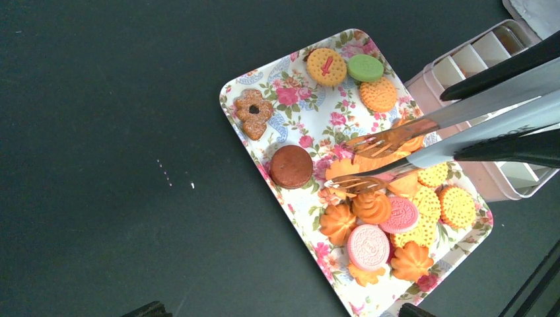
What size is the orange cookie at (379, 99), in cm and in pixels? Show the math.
Physical size ≈ 4.0 cm
Edges: (375, 81), (383, 112)
Size in the image = √((383 − 375)² + (112 − 81)²) = 32 px
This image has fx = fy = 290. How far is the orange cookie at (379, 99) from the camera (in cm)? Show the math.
Depth = focal length × physical size ÷ size in the image = 290 × 4.0 ÷ 32 = 36.2 cm
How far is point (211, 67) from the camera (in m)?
0.317
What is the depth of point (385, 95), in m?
0.348
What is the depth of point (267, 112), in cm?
30.5
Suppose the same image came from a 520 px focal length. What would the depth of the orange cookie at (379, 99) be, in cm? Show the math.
Depth = focal length × physical size ÷ size in the image = 520 × 4.0 ÷ 32 = 65.0 cm
